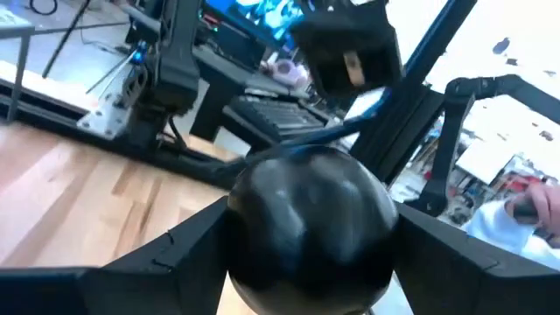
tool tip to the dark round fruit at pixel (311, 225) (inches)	1.4
